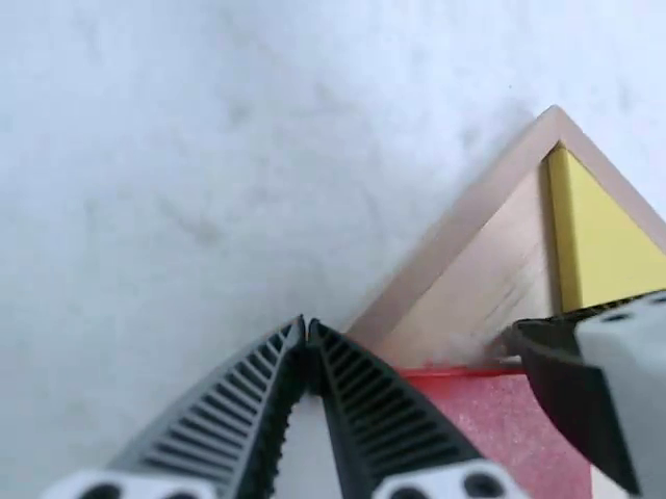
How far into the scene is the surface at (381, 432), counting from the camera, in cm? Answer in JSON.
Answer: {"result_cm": 8.8}
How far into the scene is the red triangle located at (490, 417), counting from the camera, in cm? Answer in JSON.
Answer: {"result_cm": 14.9}
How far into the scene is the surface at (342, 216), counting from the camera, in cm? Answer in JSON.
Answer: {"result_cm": 14.7}
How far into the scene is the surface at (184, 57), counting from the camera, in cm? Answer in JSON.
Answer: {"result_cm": 14.5}
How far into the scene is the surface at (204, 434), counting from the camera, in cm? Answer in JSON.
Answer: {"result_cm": 8.8}
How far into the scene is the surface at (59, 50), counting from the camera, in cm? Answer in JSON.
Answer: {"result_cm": 13.8}
